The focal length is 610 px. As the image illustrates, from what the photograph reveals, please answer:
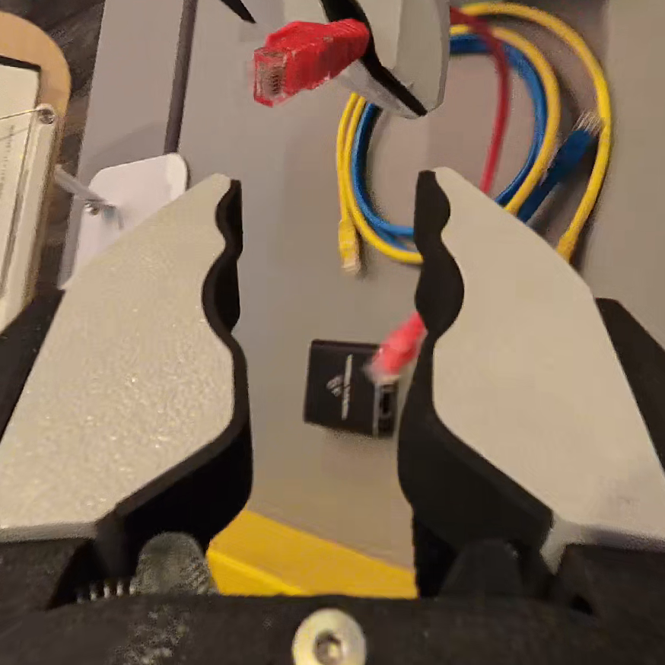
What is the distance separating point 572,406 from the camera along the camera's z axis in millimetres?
78

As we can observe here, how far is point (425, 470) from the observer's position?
77 millimetres

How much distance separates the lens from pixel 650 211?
0.991 ft

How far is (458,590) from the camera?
0.205ft

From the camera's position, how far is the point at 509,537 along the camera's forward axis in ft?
0.231

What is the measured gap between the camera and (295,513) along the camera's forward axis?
43.6 cm

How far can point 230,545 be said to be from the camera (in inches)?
14.06

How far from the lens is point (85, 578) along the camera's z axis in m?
0.068
